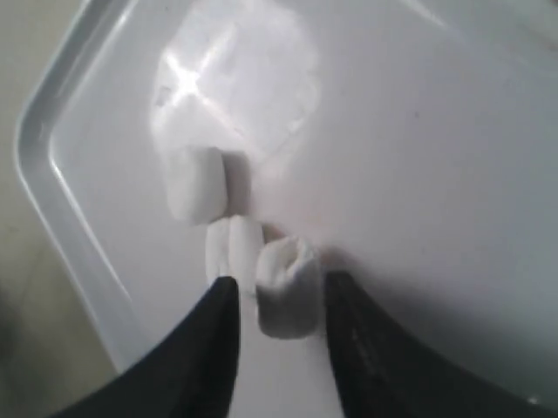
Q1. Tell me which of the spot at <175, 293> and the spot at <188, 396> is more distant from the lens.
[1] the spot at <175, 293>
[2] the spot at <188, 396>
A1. 1

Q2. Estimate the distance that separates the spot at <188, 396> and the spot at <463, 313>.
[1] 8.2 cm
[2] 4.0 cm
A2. 1

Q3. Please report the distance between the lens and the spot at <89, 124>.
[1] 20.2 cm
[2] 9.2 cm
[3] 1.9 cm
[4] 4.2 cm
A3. 1

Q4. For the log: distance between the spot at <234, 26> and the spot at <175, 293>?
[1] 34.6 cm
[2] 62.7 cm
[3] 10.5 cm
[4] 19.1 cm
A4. 3

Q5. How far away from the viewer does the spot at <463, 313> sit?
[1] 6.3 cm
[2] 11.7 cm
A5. 2

